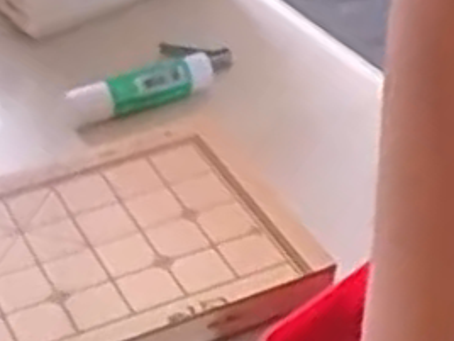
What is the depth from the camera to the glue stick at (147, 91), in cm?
67.4
